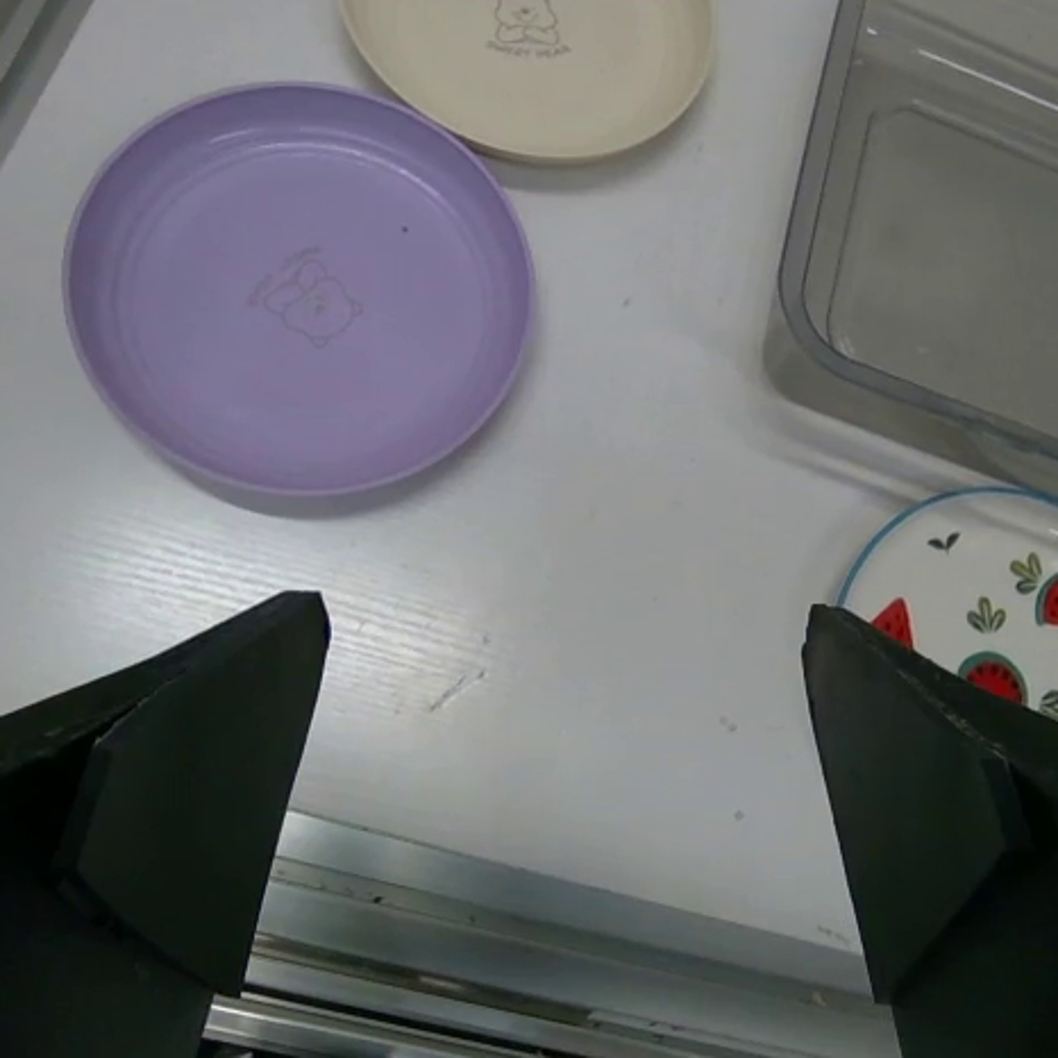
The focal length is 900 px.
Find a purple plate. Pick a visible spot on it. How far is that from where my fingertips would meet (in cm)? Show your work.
Where the fingertips would meet: pixel (558, 621), depth ~ 14.9 cm
Purple plate: pixel (300, 273), depth ~ 41.1 cm
Forward = object depth - fingertip depth = 41.1 - 14.9 = 26.2 cm
Right of the fingertips ~ -13.0 cm
Down from the fingertips ~ -13.1 cm
Distance = sqrt(forward**2 + right**2 + down**2) = sqrt(26.2**2 + (-13.0)**2 + (-13.1)**2) = 32.0 cm
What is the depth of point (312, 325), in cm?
40.6
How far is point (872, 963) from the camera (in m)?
0.113
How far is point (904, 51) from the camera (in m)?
0.531
